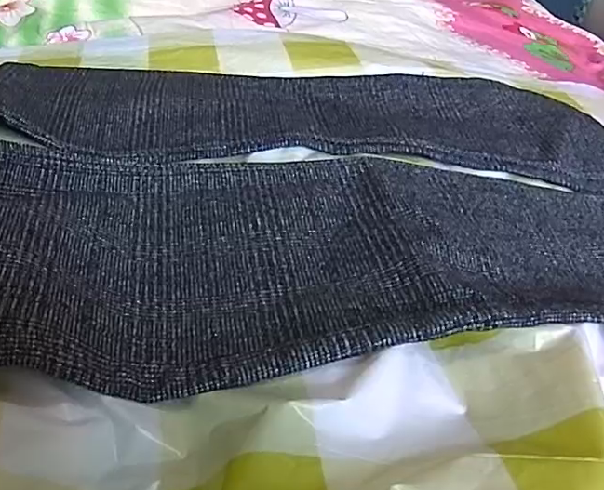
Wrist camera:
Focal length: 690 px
1. Between pixel (21, 342) and pixel (539, 33), which is nearer the lens?
pixel (21, 342)
2. How much distance lies between pixel (96, 90) and pixel (21, 342), point to point? Report lengths in m.
0.262
3. Identify the one closer to the camera: pixel (121, 410) or pixel (480, 69).
pixel (121, 410)
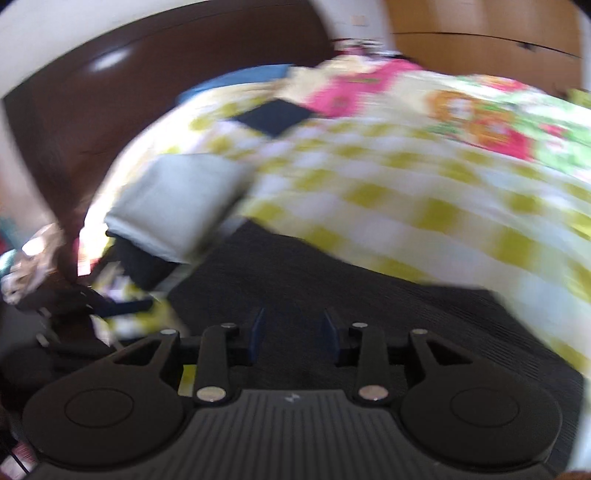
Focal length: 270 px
4. Between pixel (440, 169) and pixel (419, 62), which is nearer the lens?
pixel (440, 169)
5. How much distance lies between pixel (440, 169) and pixel (419, 62), point to point? Report lengths in m.
2.117
6. Identify the one closer to the camera: pixel (293, 361) or pixel (206, 280).
pixel (293, 361)
